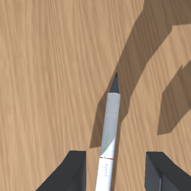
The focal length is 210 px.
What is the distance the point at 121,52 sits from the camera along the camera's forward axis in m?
0.178

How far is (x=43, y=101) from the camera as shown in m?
0.158

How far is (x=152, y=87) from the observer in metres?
0.174

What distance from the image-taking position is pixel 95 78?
6.63 inches

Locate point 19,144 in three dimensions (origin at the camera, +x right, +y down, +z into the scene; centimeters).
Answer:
(-5.3, 3.4, 14.8)

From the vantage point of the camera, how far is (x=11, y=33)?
0.549ft

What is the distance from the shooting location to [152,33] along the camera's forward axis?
187mm

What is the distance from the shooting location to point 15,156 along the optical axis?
5.73 inches

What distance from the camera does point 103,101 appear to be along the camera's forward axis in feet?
0.540

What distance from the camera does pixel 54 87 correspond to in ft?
0.531
